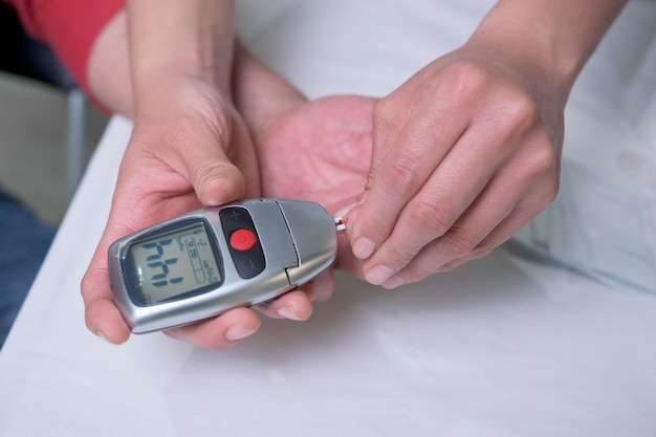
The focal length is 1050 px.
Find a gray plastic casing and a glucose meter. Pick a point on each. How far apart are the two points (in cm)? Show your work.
Gray plastic casing: at (282, 272), depth ≈ 45.1 cm
Glucose meter: at (219, 260), depth ≈ 45.1 cm
Offset in the image plane ≈ 2.8 cm
Depth offset = 45.1 - 45.1 = 0.0 cm
Distance = √(offset in the image plane² + depth offset²) = √(2.8² + 0.0²) = 2.8 cm
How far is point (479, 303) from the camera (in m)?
0.51
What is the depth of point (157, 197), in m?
0.49
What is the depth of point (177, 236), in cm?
45.7
